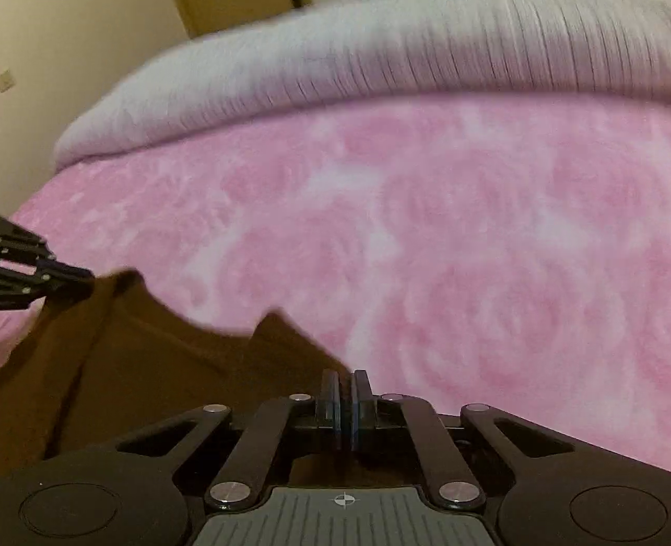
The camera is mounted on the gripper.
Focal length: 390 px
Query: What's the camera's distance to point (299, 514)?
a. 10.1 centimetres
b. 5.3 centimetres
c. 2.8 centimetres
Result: b
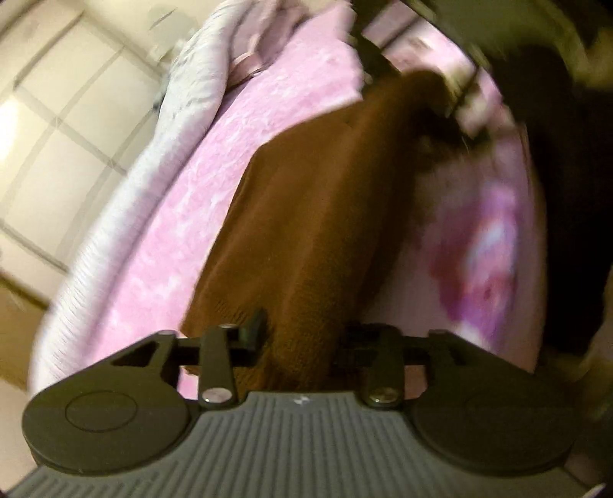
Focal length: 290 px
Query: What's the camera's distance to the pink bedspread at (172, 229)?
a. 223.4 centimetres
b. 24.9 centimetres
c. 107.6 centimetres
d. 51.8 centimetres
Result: d
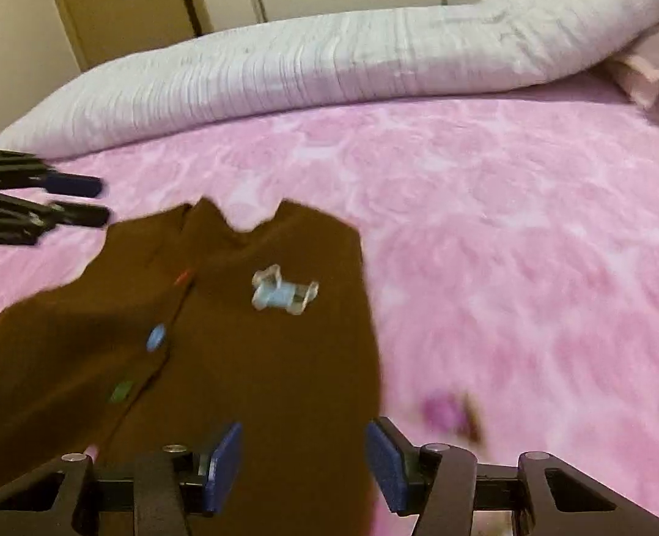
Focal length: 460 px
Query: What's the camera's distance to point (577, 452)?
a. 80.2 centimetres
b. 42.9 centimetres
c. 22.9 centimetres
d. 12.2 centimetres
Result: c
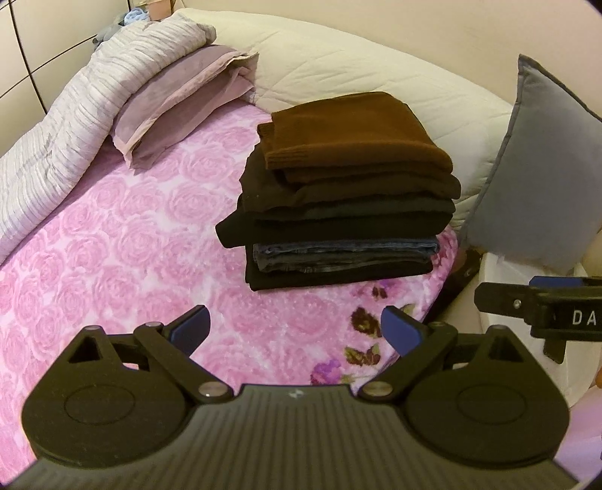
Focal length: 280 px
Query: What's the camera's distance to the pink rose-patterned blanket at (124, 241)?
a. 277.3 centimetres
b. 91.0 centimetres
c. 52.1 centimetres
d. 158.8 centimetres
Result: c
